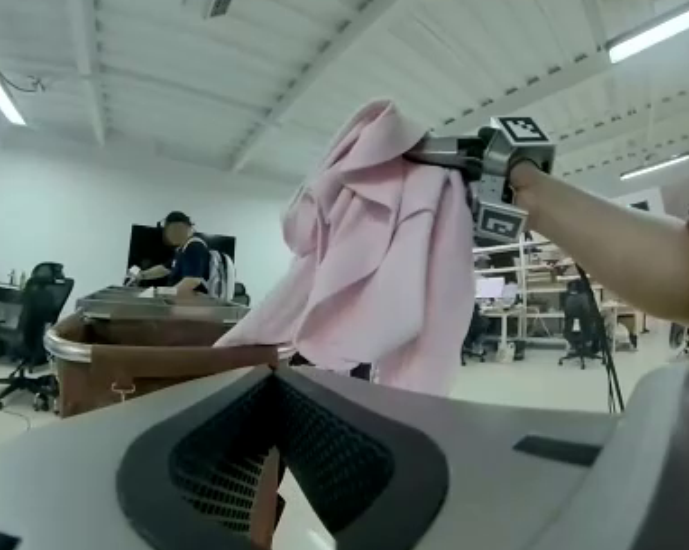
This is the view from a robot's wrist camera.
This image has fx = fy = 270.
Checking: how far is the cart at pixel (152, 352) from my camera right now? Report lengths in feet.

1.0 feet

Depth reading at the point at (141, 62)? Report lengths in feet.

4.7 feet

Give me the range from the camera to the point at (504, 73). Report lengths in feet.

6.5 feet

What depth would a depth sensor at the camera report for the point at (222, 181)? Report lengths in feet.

11.0 feet

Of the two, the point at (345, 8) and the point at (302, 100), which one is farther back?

The point at (302, 100)

